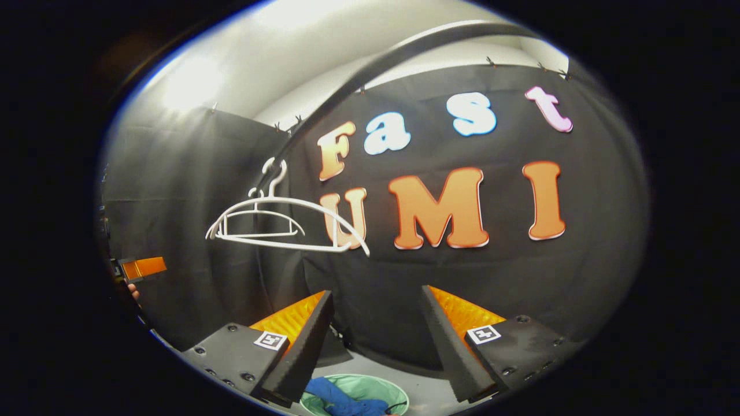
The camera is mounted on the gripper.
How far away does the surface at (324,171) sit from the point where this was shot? 106.4 centimetres
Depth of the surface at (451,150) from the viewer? 64.2 centimetres
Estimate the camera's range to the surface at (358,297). 89.3 centimetres
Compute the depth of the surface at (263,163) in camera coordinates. 110.7 centimetres
